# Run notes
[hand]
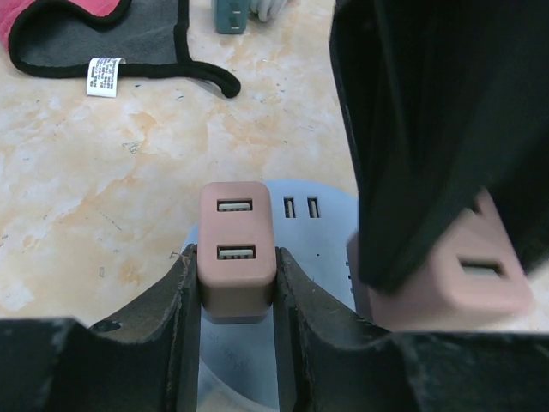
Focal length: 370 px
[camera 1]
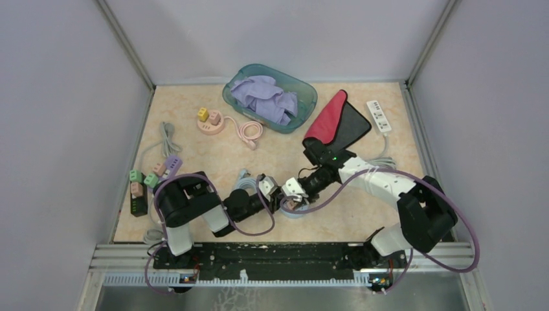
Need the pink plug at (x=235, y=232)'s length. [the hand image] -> Estimated 2.0 inches.
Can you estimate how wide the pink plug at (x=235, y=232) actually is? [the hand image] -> Close to 1.0 inches.
